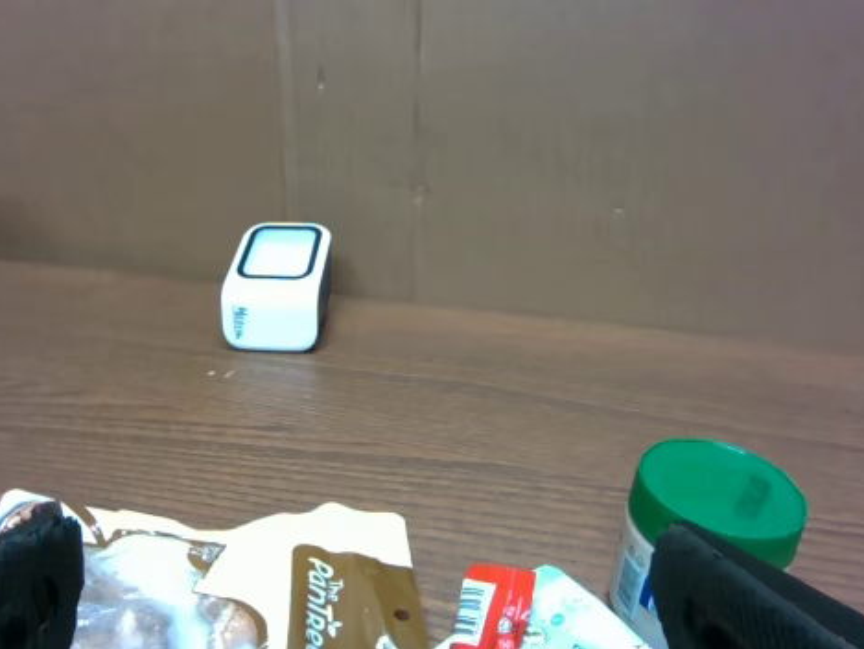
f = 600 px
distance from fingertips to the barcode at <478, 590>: 203 millimetres
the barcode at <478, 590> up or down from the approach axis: down
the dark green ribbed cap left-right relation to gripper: right
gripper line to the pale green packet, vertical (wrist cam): 150 millimetres down
